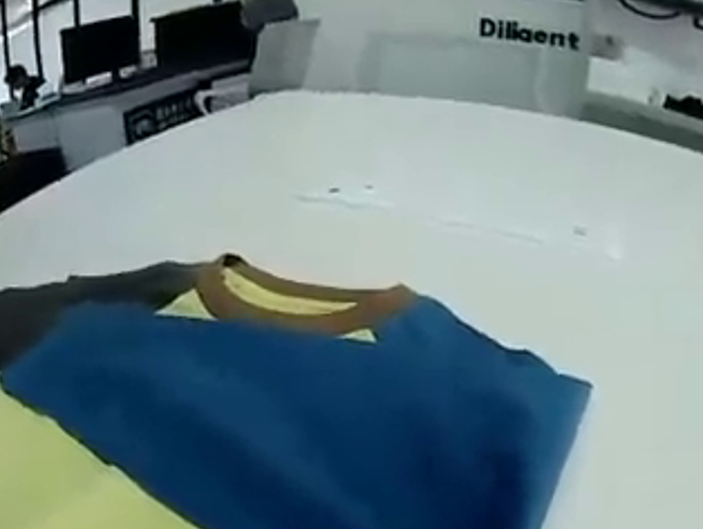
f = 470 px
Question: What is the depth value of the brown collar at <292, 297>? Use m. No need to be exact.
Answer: about 0.28 metres

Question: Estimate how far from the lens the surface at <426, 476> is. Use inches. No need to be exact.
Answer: about 7 inches

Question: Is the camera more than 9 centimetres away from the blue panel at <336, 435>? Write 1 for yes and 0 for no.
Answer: 1

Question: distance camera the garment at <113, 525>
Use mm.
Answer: about 152 millimetres

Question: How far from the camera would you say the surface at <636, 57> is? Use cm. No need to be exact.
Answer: about 168 centimetres

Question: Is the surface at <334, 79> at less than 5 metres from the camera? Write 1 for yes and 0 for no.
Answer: 1

